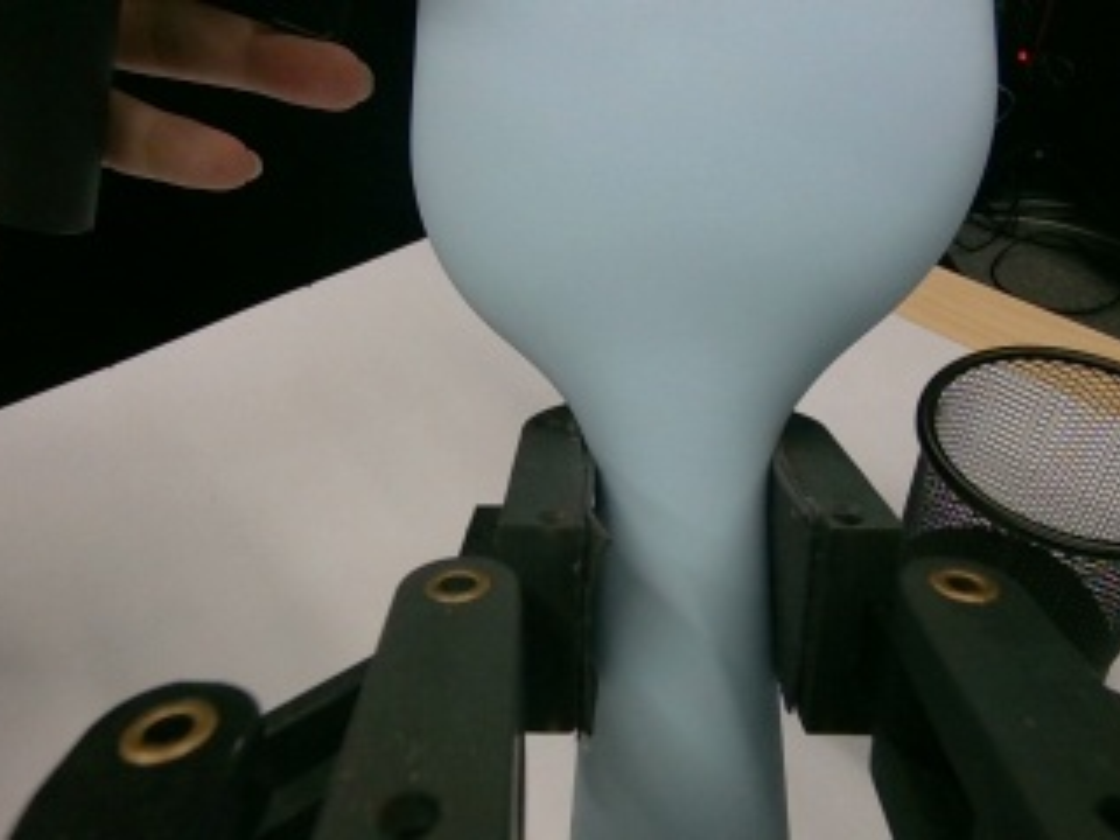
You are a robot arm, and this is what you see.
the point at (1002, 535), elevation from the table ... 8.9 cm
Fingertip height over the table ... 18.1 cm
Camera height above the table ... 26.1 cm
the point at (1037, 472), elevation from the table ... 5.1 cm
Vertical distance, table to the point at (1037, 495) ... 4.2 cm
